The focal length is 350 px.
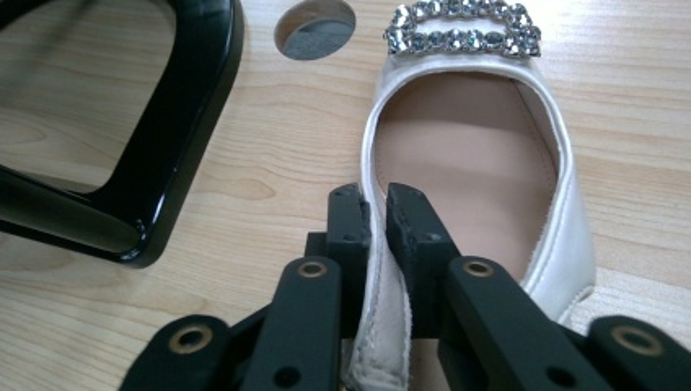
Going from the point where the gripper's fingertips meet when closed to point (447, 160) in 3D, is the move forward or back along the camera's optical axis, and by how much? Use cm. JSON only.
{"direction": "forward", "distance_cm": 4.8}

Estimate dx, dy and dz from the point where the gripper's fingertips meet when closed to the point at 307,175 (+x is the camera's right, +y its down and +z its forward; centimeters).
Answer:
(-2.7, -1.9, 6.0)

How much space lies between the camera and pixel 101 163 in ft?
0.662

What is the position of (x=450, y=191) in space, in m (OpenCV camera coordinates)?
(0.046, -0.002, 0.153)

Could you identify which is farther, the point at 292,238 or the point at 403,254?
the point at 292,238

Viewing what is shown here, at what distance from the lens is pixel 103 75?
9.10 inches

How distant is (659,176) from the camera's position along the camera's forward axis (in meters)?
0.142

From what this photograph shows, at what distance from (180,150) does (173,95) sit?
0.038 m

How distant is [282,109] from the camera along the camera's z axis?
0.624 feet

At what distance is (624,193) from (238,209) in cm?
16.8

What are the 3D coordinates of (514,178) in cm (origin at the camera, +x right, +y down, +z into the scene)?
(7.0, -0.7, 14.5)

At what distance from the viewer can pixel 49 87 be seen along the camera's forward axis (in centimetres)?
23.8

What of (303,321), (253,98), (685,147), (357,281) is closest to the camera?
(303,321)

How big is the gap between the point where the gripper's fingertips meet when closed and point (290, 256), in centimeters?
5.9

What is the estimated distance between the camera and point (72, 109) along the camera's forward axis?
225mm

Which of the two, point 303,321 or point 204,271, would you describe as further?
point 204,271

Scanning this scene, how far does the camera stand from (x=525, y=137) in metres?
0.151

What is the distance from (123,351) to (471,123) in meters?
0.189

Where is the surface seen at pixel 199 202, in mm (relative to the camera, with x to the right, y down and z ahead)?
(-73, 3, 179)

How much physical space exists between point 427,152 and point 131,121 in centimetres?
17.4

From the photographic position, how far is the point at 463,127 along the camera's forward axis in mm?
163

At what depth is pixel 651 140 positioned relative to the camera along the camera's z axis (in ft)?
0.484

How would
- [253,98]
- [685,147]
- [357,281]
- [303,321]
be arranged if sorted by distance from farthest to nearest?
[253,98]
[685,147]
[357,281]
[303,321]

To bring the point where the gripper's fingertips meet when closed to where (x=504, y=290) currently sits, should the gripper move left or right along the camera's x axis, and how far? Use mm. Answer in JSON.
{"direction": "right", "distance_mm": 21}

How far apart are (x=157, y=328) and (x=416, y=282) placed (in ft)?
0.439

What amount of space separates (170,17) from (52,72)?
91mm

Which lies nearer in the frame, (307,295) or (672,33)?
(307,295)
